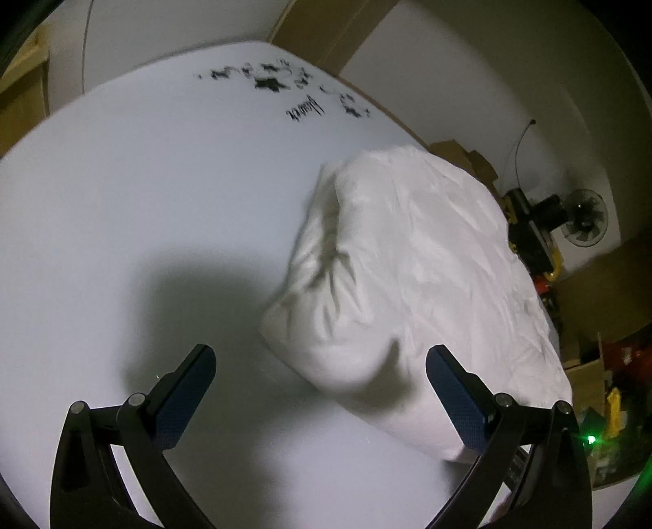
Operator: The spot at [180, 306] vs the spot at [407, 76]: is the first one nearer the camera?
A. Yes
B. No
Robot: A. Yes
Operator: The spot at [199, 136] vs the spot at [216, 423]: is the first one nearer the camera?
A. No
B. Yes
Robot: A. No
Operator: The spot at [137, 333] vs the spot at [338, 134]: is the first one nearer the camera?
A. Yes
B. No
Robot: A. Yes
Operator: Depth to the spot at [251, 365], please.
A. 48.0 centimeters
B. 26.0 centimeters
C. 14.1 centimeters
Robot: C. 14.1 centimeters
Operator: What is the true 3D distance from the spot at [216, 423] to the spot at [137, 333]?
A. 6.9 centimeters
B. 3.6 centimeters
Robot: A. 6.9 centimeters
